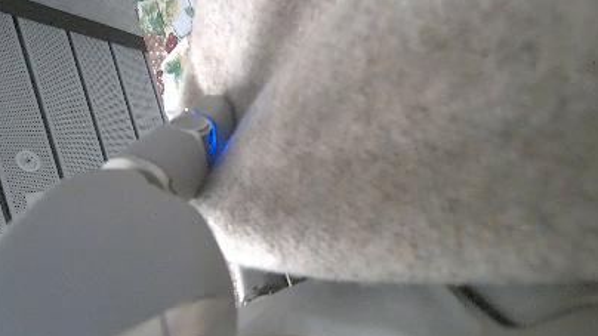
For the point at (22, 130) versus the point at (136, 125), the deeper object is the point at (136, 125).
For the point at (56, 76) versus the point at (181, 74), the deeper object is the point at (56, 76).
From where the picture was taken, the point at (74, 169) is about 1.22 m away.
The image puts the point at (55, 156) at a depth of 1.17 m.
